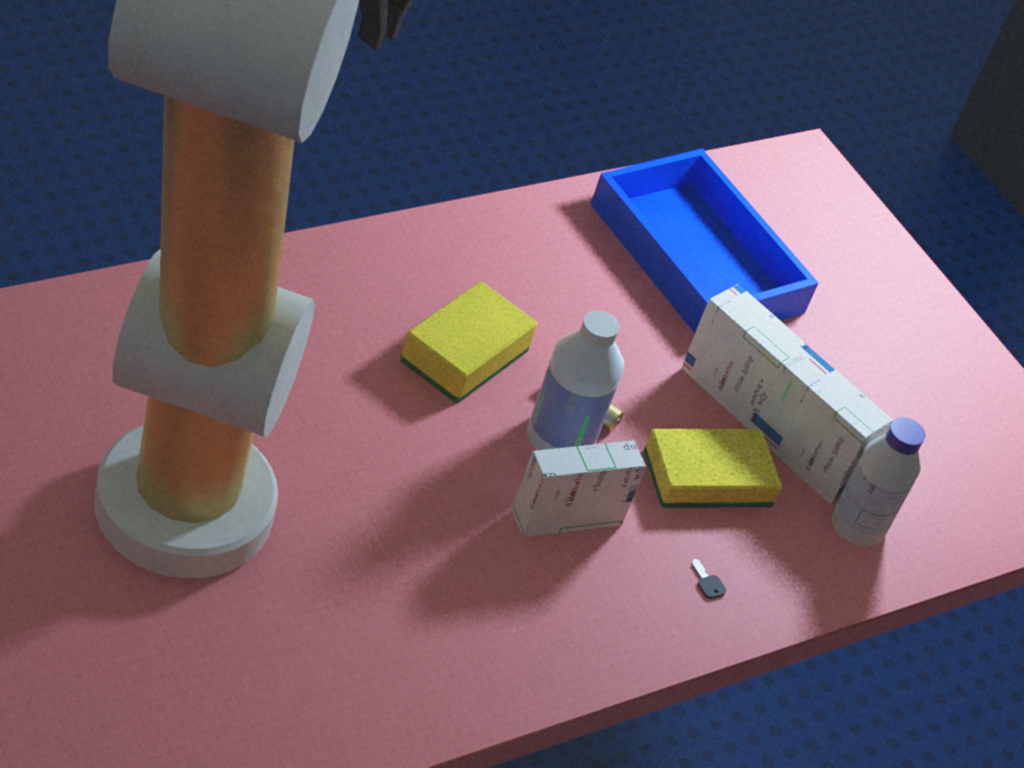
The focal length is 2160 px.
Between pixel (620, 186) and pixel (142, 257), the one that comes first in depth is pixel (620, 186).
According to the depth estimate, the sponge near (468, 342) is 1.8 metres from the camera.
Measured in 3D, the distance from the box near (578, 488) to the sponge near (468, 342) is 0.2 metres.
